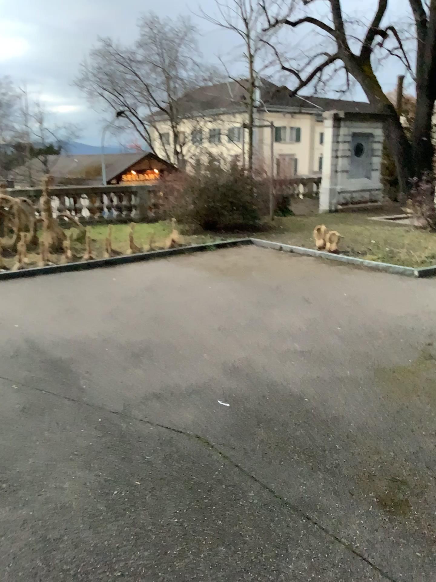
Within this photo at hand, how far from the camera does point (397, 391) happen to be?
3.14m

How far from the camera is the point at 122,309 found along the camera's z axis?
195 inches

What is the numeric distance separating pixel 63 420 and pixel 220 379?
1075 mm

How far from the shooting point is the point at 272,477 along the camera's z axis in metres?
2.32

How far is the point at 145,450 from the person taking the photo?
2.56 m

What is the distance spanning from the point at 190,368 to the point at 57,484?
4.68 feet

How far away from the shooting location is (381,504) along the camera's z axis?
2133 mm

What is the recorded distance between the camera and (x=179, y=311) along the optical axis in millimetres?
4840

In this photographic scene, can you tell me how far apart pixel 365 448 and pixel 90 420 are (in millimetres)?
1562

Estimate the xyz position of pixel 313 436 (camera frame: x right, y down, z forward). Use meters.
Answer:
(0.53, 0.83, 2.66)

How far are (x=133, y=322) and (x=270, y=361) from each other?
1.50m

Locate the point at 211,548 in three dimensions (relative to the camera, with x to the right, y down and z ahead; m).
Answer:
(-0.02, 1.05, 1.92)

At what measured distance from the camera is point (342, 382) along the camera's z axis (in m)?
3.30

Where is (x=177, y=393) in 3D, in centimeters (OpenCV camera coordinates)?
(-26, 72, 319)

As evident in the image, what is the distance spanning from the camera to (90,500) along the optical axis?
7.17ft

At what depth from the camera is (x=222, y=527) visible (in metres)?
2.02

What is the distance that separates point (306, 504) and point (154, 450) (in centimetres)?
85

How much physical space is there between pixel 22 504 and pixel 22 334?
236 cm
